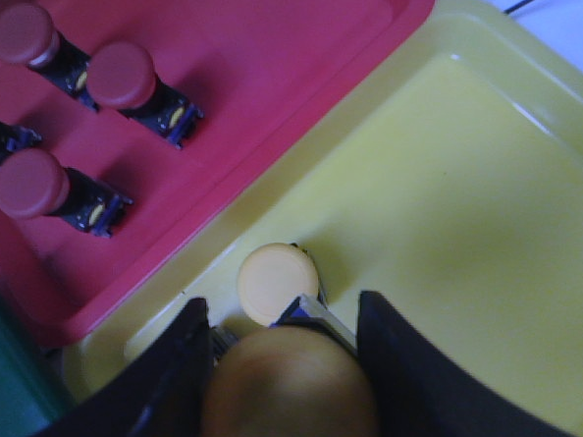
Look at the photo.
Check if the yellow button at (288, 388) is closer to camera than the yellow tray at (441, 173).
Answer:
yes
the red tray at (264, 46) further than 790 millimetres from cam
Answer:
no
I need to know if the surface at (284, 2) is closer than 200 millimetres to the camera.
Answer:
no
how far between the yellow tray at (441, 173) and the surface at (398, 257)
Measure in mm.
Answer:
57 millimetres
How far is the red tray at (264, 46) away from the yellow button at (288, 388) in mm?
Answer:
275 millimetres
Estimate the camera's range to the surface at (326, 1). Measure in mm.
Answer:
324 millimetres
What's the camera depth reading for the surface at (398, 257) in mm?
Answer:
288 millimetres
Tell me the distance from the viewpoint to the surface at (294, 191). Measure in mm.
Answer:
305 millimetres
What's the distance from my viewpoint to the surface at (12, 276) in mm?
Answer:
294 millimetres
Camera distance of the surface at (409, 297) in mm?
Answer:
284 millimetres
